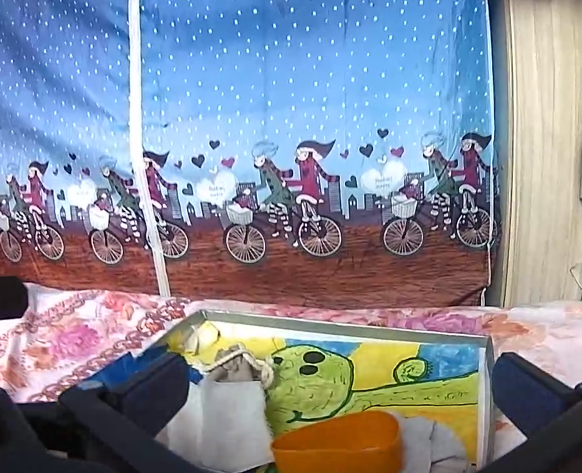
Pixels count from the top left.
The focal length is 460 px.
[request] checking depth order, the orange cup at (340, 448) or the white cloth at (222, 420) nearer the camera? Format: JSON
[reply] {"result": "orange cup"}
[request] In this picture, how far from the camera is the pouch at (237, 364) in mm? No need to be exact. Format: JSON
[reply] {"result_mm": 426}
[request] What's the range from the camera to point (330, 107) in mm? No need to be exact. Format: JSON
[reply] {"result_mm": 990}
